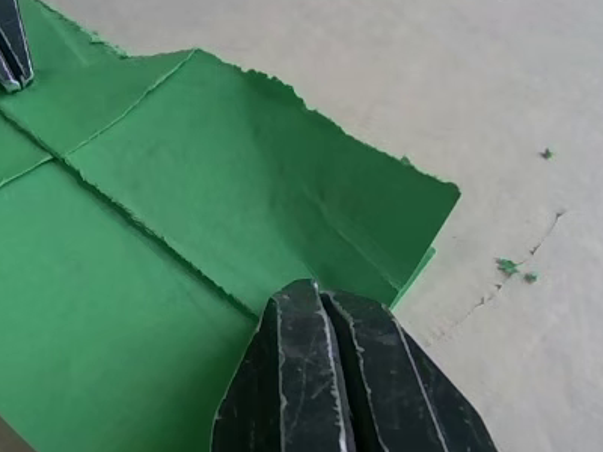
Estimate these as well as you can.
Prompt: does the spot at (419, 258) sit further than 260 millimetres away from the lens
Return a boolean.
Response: false

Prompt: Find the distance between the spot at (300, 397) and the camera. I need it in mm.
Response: roughly 64 millimetres

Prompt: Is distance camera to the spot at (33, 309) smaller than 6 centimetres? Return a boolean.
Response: false

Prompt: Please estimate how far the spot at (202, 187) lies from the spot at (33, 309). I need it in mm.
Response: roughly 39 millimetres

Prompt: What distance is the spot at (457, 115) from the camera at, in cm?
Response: roughly 12.6 centimetres

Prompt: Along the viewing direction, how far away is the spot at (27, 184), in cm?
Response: roughly 12.0 centimetres

